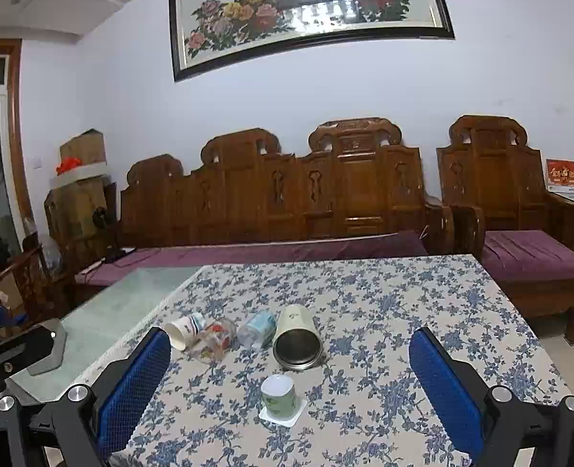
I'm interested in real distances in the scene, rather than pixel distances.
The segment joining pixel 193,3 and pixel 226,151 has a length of 1.19 m.
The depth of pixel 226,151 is 1.79 m.
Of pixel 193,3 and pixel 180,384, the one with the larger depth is pixel 193,3.
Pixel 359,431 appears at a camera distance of 0.35 m.
